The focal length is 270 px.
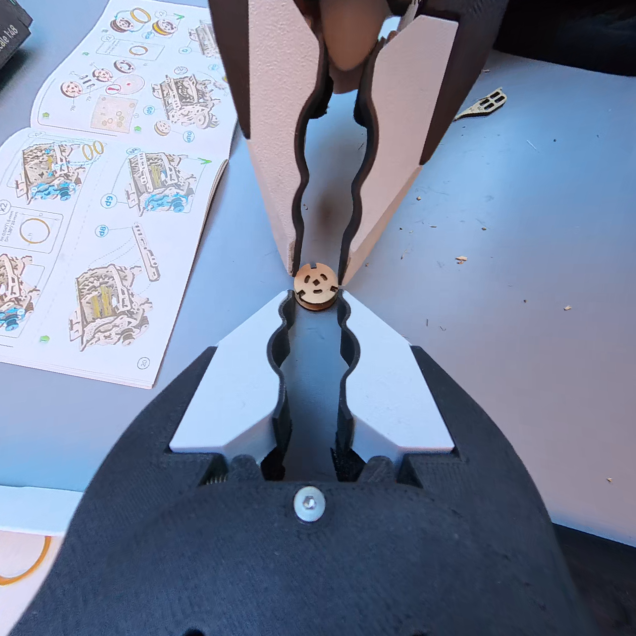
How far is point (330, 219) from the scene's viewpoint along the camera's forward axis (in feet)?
0.56

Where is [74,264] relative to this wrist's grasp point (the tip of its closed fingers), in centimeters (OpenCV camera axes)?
(-14.2, -1.7, 0.4)

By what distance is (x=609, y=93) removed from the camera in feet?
0.67

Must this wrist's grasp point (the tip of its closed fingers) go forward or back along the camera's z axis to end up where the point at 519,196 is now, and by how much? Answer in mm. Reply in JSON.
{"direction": "forward", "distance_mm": 26}

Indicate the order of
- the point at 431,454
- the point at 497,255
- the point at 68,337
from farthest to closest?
1. the point at 497,255
2. the point at 68,337
3. the point at 431,454

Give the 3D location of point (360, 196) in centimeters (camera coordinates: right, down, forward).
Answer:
(1.8, -5.2, 11.5)

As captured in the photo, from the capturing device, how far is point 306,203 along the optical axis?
175 mm

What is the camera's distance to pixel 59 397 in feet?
0.45

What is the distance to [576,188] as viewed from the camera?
7.11 inches

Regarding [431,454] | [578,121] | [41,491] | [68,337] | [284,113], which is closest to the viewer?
[431,454]

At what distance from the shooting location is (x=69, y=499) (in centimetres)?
11.7

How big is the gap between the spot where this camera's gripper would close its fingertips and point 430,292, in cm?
6.8

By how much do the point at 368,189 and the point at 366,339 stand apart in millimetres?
64

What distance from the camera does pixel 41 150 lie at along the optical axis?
17.4 centimetres

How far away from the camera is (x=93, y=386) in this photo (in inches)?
5.47

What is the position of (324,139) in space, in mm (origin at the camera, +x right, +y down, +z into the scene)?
(4, -127, 189)

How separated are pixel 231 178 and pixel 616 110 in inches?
11.41

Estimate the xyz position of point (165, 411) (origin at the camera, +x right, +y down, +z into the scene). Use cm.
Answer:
(-4.1, 2.5, 7.2)

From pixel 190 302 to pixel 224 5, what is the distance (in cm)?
12.2

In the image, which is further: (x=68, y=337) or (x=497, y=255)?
(x=497, y=255)

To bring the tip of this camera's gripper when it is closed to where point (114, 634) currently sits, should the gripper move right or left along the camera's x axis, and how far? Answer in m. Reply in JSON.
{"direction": "left", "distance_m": 0.028}

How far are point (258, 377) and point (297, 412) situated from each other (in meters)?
0.06

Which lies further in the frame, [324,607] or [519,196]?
[519,196]

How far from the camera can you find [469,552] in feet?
0.14

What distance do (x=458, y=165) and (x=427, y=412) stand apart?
0.611 ft

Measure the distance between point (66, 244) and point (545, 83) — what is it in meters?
0.36

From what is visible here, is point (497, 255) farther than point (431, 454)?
Yes
